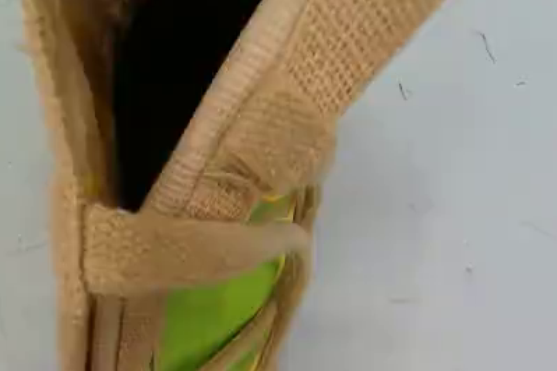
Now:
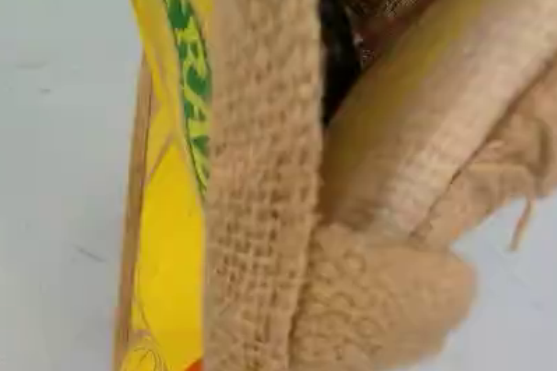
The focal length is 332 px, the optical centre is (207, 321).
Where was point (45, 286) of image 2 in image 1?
[2, 277]
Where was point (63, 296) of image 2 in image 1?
[27, 292]
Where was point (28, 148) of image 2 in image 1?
out of view
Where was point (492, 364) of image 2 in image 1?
out of view
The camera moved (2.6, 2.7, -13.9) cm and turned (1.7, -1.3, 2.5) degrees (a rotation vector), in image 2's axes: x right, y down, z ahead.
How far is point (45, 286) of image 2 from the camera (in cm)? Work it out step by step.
Same point in image 1: (2, 277)
Lens distortion: small
With the camera's turn undone = (2, 277) rotated by (-1.7, 1.3, -2.5) degrees = (11, 296)
Shift in x = 11 − 45 = -34 px
Pixels from centre = 11 − 207 = -196 px
Depth = (focal length × move right − pixels from centre × move ahead) ÷ shift = (332 × 2.6 − (-196) × (-13.9)) ÷ (-34) = (863.2 − 2724.4) ÷ (-34) = -1861.2 ÷ (-34) = 54.7 cm
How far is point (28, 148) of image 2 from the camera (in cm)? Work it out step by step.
Same point in image 1: out of view, so can't triangulate
Estimated depth ≈ 48.9 cm
